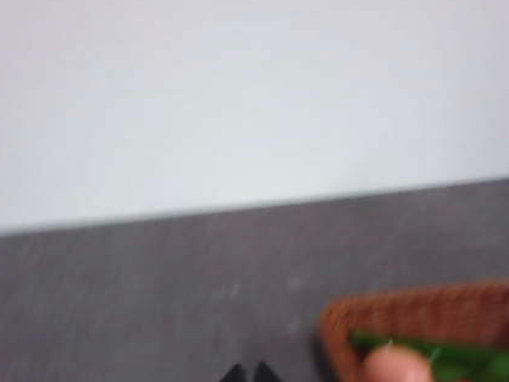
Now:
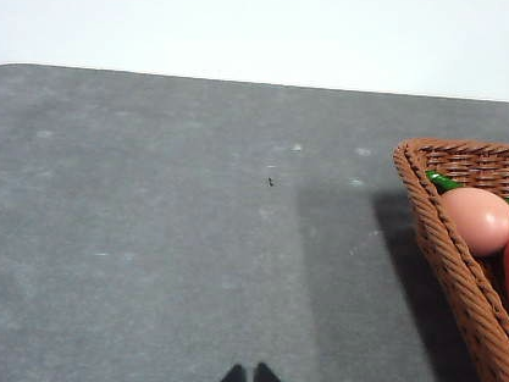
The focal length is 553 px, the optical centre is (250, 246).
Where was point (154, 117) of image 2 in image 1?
[96, 282]
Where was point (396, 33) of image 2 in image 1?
[304, 152]
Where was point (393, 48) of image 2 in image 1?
[304, 164]
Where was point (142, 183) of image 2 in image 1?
[97, 376]
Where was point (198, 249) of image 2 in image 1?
out of view
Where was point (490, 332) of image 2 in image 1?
out of view
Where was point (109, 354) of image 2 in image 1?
out of view
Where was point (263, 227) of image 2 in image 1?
out of view
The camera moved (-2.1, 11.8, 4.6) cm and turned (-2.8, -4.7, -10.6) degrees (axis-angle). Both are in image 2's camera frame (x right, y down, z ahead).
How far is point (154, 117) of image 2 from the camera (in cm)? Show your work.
Same point in image 1: (96, 282)
Lens distortion: small
With the camera's turn undone = (96, 282) rotated by (2.8, 4.7, 10.6) degrees = (142, 230)
Parallax in y = 230 - 117 = 113 px
Pixels from centre = 230 - 246 = -16 px
Depth = (focal length · move down - pixels from centre · move ahead) / parallax = (553 · 11.8 - (-16) · 4.6) / 113 = (6525.4 - (-73.6)) / 113 = 6599 / 113 = 58.4 cm
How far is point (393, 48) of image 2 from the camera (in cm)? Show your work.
Same point in image 1: (304, 164)
Lens distortion: small
With the camera's turn undone = (304, 164) rotated by (2.8, 4.7, 10.6) degrees = (368, 151)
Parallax in y = 151 - 48 = 103 px
Pixels from centre = 151 - 246 = -95 px
Depth = (focal length · move down - pixels from centre · move ahead) / parallax = (553 · 11.8 - (-95) · 4.6) / 103 = (6525.4 - (-437)) / 103 = 6962.4 / 103 = 67.6 cm
